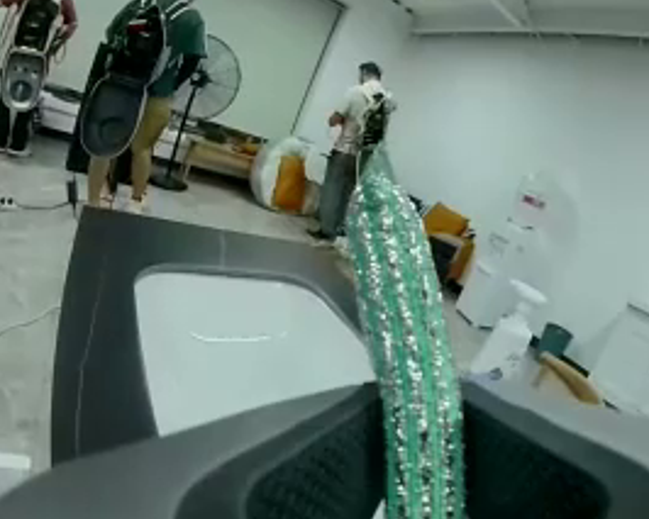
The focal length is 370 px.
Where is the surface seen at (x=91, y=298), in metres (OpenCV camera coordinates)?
(-0.276, 0.050, 0.423)

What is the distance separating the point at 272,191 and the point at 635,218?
333.5 centimetres

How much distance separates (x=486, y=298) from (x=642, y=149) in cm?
172.3

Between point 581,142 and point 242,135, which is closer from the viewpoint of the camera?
point 581,142

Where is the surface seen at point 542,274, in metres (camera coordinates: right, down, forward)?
(1.753, 0.161, 2.650)

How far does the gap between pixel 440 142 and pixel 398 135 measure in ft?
2.289

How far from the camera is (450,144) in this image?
3.578 meters

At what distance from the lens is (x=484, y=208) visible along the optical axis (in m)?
3.179

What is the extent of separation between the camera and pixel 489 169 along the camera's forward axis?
315.6cm

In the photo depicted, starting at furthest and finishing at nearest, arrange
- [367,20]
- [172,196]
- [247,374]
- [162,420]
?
[367,20] → [172,196] → [247,374] → [162,420]

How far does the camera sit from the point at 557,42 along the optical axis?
260.8 centimetres

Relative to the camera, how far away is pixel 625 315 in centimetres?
172.8

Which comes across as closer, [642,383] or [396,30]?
[642,383]

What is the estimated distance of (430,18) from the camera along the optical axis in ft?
12.853

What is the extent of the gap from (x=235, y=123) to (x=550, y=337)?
12.866 feet

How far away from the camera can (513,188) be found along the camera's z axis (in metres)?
2.929

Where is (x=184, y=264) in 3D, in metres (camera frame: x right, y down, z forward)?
(-0.222, 0.010, 0.591)

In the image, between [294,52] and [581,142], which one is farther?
[294,52]

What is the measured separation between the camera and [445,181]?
3.586 metres

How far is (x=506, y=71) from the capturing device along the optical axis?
3062 millimetres

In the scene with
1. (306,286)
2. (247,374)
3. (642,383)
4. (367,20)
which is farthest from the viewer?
(367,20)

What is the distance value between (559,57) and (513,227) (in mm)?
1757

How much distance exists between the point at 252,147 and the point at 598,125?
350.6 centimetres
